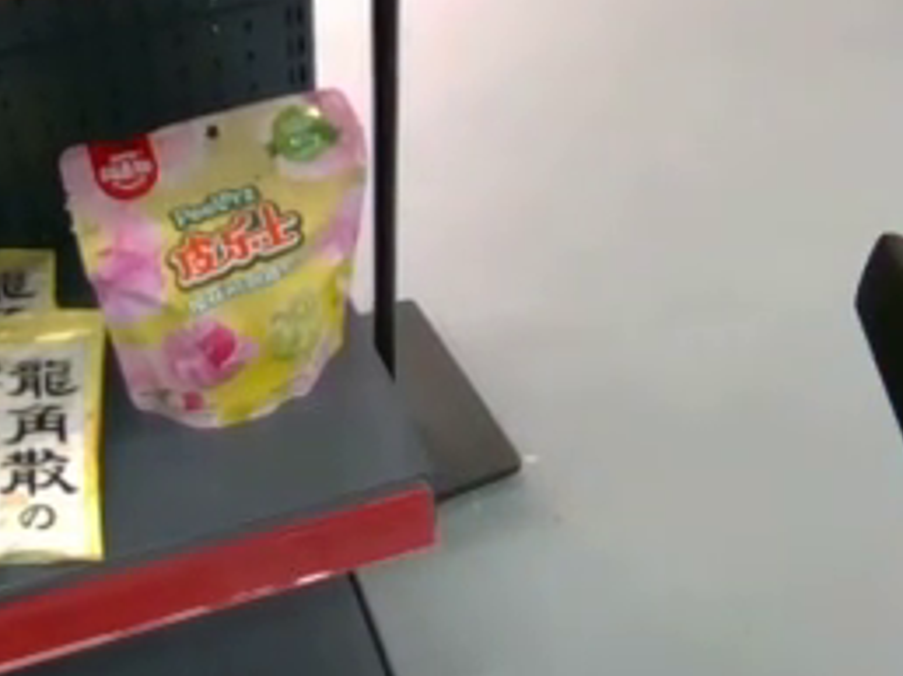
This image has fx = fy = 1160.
(1) What is the distance between the camera and the green-pink bag?
Solution: Around 67.5 cm
(2) Is the green-pink bag small enough across to fit a 30 cm opening?
Solution: Yes
